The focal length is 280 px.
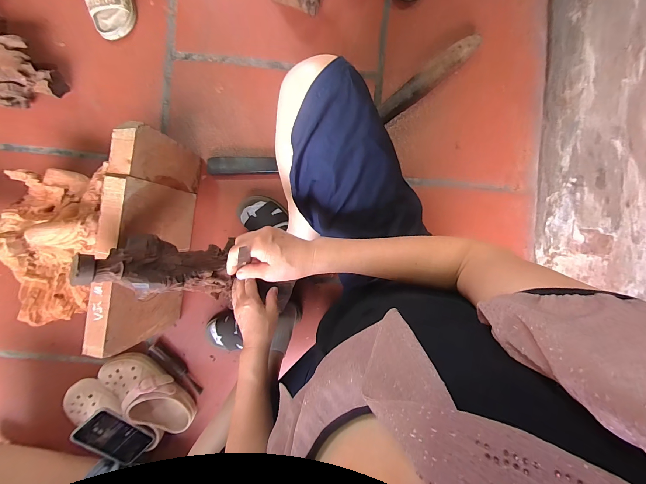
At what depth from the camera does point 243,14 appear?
0.688 metres

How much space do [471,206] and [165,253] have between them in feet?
2.339

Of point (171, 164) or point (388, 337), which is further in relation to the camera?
point (171, 164)

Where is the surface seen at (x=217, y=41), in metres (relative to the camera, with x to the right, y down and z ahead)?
(-0.257, -0.490, 0.690)

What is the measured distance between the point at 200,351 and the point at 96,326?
11.06 inches

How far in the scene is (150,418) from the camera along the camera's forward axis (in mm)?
704

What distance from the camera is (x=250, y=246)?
0.359 m

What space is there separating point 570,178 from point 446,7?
49.4cm

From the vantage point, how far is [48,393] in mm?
737

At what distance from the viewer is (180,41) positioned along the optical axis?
681 millimetres

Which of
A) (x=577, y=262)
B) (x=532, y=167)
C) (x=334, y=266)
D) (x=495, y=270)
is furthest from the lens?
(x=532, y=167)

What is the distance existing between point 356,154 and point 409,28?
21.07 inches

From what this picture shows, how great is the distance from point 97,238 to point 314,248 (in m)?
0.394

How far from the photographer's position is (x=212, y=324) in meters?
0.693

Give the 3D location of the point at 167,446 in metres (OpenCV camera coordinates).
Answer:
(-0.392, 0.518, 0.714)

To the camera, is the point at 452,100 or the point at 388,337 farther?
the point at 452,100

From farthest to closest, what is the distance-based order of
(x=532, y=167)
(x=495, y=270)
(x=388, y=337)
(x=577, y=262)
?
1. (x=532, y=167)
2. (x=577, y=262)
3. (x=495, y=270)
4. (x=388, y=337)

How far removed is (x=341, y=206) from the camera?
1.331 ft

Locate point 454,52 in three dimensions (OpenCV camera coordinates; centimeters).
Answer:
(30.2, -43.5, 64.9)

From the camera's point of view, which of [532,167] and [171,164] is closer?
[171,164]

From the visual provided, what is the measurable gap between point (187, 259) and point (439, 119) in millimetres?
664

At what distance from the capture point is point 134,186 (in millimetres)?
496

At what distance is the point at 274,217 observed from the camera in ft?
2.161
